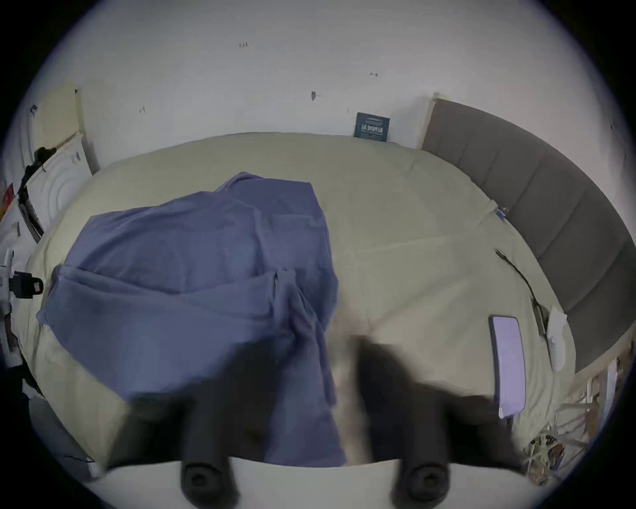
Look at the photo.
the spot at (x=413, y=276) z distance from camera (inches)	9.3
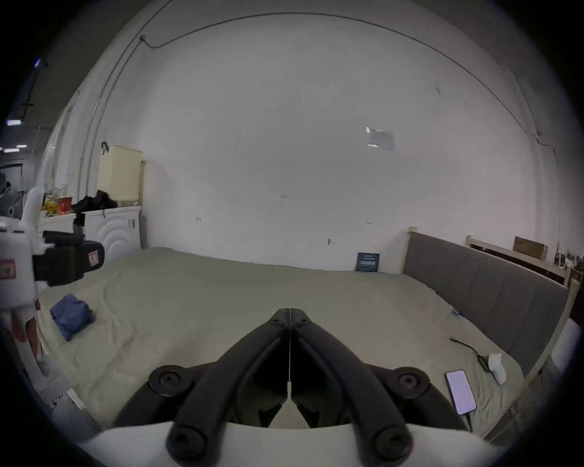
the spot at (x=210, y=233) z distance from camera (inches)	47.5
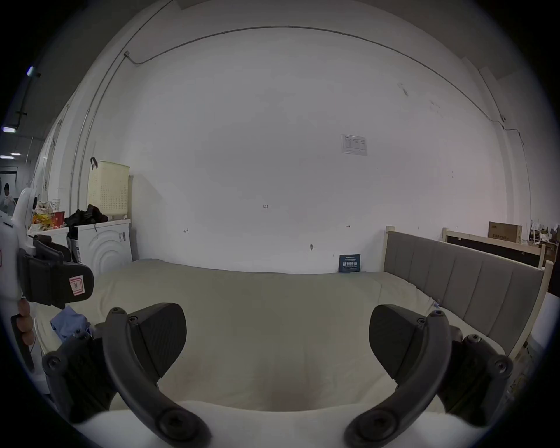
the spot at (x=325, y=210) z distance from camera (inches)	45.6
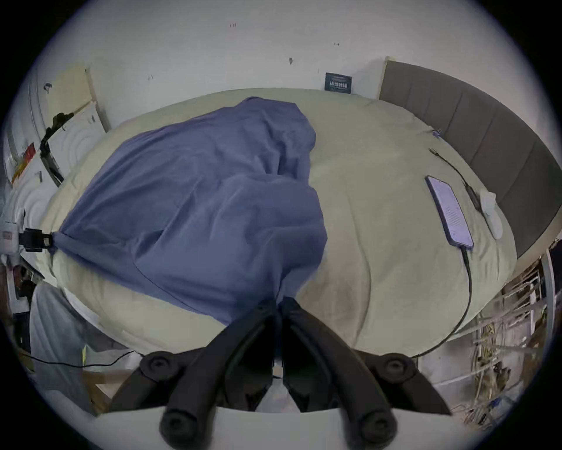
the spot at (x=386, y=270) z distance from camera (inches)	6.1
